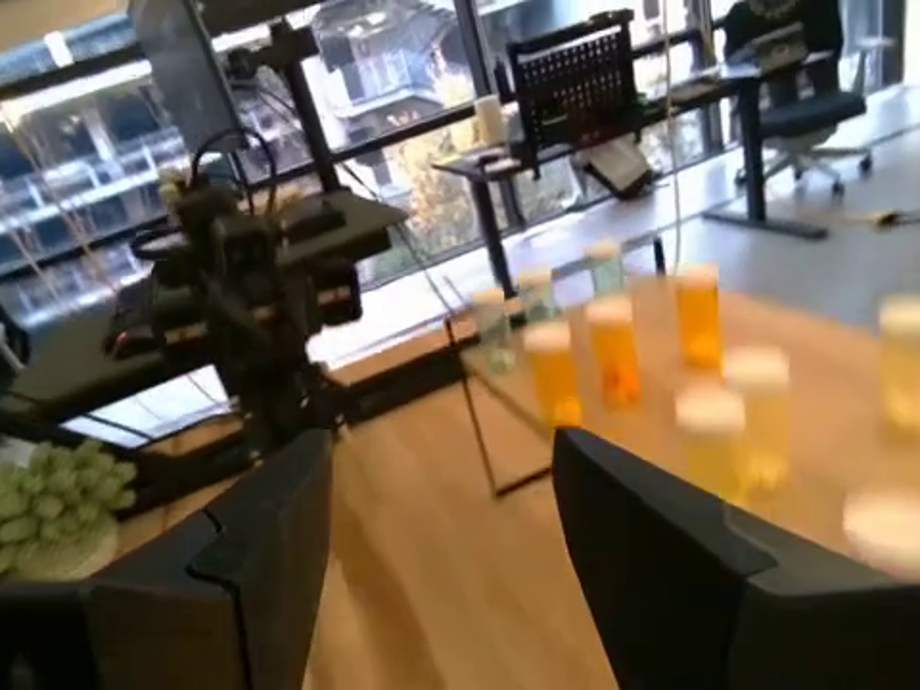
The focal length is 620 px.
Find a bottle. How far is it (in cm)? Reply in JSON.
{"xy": [915, 315], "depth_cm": 26.9}
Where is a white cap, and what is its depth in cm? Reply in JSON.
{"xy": [712, 413], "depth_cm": 25.4}
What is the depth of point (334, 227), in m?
1.16
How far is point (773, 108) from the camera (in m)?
3.10
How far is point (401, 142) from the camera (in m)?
3.74
